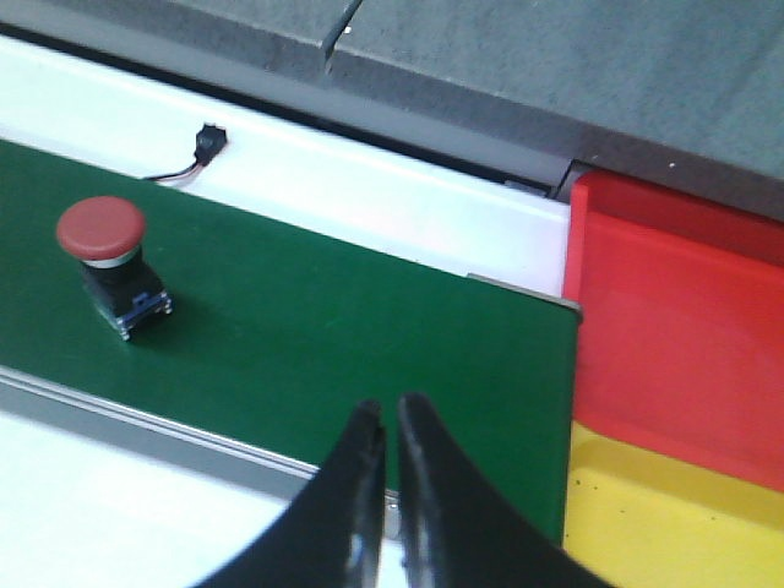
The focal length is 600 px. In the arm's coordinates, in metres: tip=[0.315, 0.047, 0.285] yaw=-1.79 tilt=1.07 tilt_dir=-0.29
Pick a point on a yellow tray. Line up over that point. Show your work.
Yellow tray: at (657, 521)
Where the gripper would land: below the picture
Offset right in the picture ≈ 0.192 m
Offset up in the picture ≈ 0.081 m
Picture right, in the arm's axes = (cos(yaw), sin(yaw)) = (cos(-1.79), sin(-1.79)) = (-0.217, -0.976)
Picture up, in the arm's axes = (-sin(yaw), cos(yaw)) = (0.976, -0.217)
Move = offset right × picture right + offset up × picture up = 0.192 × (-0.217, -0.976) + 0.081 × (0.976, -0.217) = (0.037, -0.205) m
New position = tip + move = (0.315, 0.047) + (0.037, -0.205) = (0.352, -0.158) m
Distance to move = √(0.037² + (-0.205)²) = 0.208 m
Already lined up (within 0.02 m)? 0.208 ≥ 0.02, so no
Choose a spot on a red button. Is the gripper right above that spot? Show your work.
Red button: at (102, 227)
Where the gripper would land: below the picture
Offset right in the picture ≈ -0.122 m
Offset up in the picture ≈ 0.145 m
Picture right, in the arm's axes = (cos(yaw), sin(yaw)) = (cos(-1.79), sin(-1.79)) = (-0.217, -0.976)
Picture up, in the arm's axes = (-sin(yaw), cos(yaw)) = (0.976, -0.217)
Move = offset right × picture right + offset up × picture up = -0.122 × (-0.217, -0.976) + 0.145 × (0.976, -0.217) = (0.168, 0.088) m
New position = tip + move = (0.315, 0.047) + (0.168, 0.088) = (0.483, 0.135) m
Distance to move = √(0.168² + 0.088²) = 0.190 m
Lined up (within 0.02 m)? 0.190 ≥ 0.02, so no
